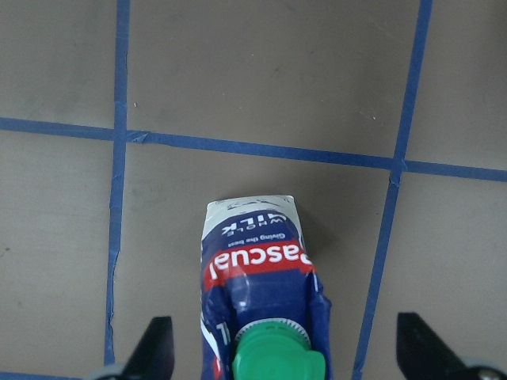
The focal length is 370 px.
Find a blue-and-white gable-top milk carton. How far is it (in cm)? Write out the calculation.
Position in the image: (258, 265)
Edge pixels: (201, 288), (323, 287)
Apparent size = √((323 - 201)² + (288 - 287)²) = 122 px
Physical size ≈ 5.1 cm
Distance from the camera = focal length × physical size / apparent size = 370 × 5.1 / 122 = 15.5 cm
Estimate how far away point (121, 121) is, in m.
0.298
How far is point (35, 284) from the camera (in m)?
0.324
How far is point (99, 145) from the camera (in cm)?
30.1
